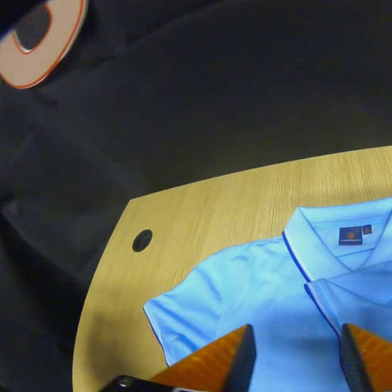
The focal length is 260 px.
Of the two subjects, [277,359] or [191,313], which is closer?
[277,359]

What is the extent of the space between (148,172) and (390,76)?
444 mm

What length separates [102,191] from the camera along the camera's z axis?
53.6 cm

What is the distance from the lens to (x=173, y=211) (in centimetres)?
49.4

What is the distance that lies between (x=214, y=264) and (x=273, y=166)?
0.221 meters

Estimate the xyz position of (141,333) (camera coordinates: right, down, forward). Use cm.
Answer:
(-10.1, 22.0, 32.6)

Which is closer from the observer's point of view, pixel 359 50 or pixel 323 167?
pixel 359 50

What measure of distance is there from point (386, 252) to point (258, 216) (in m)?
0.196

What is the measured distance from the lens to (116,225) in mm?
604

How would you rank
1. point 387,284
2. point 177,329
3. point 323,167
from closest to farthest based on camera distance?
1. point 387,284
2. point 177,329
3. point 323,167

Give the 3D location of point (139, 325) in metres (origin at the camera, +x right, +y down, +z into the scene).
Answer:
(-0.105, 0.213, 0.340)

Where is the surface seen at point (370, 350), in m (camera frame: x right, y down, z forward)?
(0.077, 0.086, 0.078)

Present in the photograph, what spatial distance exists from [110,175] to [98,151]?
0.243 ft

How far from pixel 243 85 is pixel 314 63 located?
9.4 cm

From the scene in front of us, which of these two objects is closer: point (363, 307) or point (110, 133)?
point (363, 307)

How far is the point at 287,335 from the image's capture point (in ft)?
0.679

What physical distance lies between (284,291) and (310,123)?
263 millimetres

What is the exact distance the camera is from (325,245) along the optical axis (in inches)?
10.05

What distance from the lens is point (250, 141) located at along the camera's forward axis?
0.386m

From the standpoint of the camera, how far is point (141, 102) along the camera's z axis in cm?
35.8

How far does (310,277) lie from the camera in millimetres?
232

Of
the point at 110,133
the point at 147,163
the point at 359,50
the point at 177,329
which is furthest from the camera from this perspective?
the point at 147,163

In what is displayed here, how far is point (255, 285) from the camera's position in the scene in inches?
10.69
